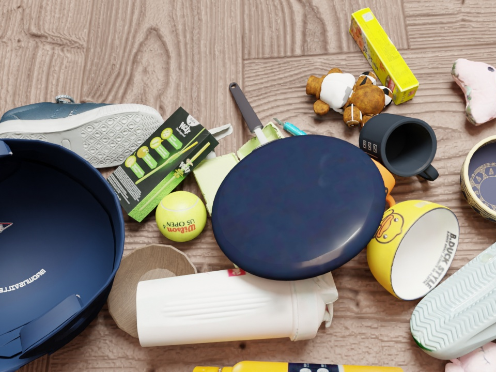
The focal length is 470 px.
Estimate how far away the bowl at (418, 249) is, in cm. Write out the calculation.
Edge pixels: (411, 199), (411, 300)
Physical size ~ 12.0 cm
Size in the image = 300 - 199 = 101 px
Depth = focal length * physical size / size in the image = 470 * 12.0 / 101 = 55.8 cm
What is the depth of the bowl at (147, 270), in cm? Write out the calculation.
Edge pixels: (181, 251), (115, 323)
Physical size ~ 12.3 cm
Size in the image = sqrt((181 - 115)**2 + (323 - 251)**2) = 98 px
Depth = focal length * physical size / size in the image = 470 * 12.3 / 98 = 59.0 cm
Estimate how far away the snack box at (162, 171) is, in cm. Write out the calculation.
Edge pixels: (120, 205), (201, 124)
Physical size ~ 15.4 cm
Size in the image = sqrt((201 - 120)**2 + (205 - 124)**2) = 115 px
Depth = focal length * physical size / size in the image = 470 * 15.4 / 115 = 62.9 cm
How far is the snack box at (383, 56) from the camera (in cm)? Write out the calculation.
Edge pixels: (354, 12), (410, 99)
Physical size ~ 15.0 cm
Size in the image = sqrt((410 - 354)**2 + (99 - 12)**2) = 103 px
Depth = focal length * physical size / size in the image = 470 * 15.0 / 103 = 68.4 cm
